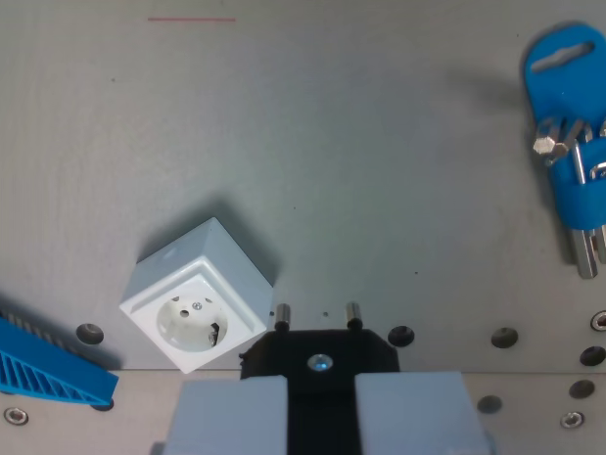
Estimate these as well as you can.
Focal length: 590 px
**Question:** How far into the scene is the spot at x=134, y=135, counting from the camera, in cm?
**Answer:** About 33.7 cm.

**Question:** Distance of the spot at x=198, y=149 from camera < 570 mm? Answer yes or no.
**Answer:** Yes

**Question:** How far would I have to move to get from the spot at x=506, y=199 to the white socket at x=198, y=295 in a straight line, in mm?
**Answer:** Around 189 mm, point to point.

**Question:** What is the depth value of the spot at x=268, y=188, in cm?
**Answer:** Close to 35.2 cm.

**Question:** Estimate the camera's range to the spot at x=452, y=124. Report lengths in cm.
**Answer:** Depth: 33.5 cm.

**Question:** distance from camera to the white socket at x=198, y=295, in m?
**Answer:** The white socket at x=198, y=295 sits about 0.329 m away.

